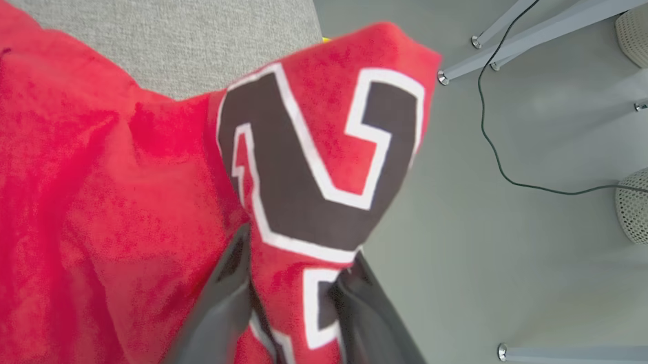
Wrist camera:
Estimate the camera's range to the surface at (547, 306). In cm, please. 104.1 centimeters
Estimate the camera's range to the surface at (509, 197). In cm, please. 106.5 centimeters
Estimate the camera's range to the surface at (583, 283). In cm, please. 112.2 centimeters
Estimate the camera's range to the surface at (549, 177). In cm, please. 115.0 centimeters
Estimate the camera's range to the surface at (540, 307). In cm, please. 102.7 centimeters
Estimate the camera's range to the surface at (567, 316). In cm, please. 105.8 centimeters
